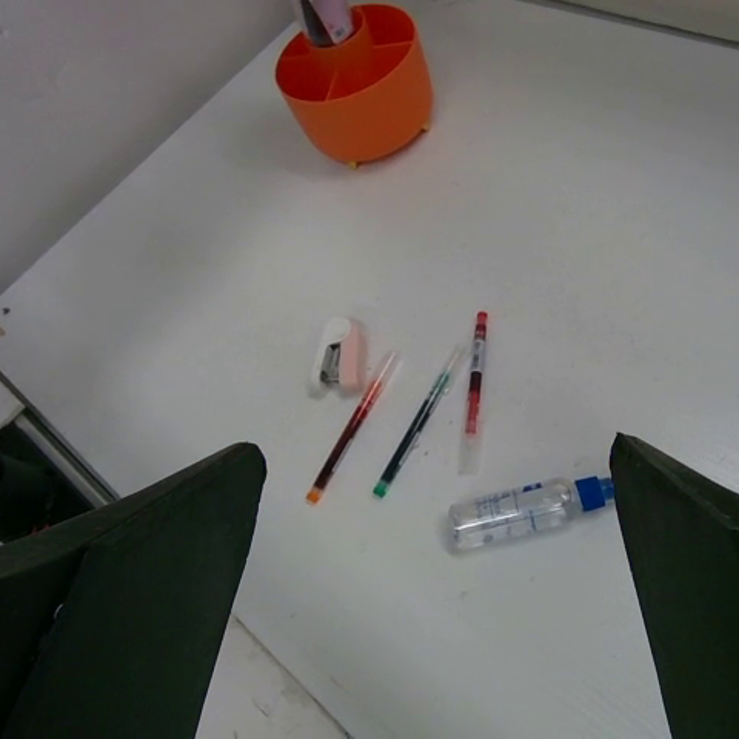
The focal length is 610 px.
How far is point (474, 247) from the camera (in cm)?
56.1
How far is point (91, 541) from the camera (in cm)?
8.5
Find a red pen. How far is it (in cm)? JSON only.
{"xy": [473, 419], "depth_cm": 47.6}
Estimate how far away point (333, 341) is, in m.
0.52
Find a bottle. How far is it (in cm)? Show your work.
Position in the image: (541, 507)
Edge pixels: (525, 487), (537, 532)
Apparent size = √((537 − 525)² + (532 − 487)²) = 47 px
Actual size ≈ 3.2 cm
Depth = focal length × actual size / apparent size = 610 × 3.2 / 47 = 41.5 cm
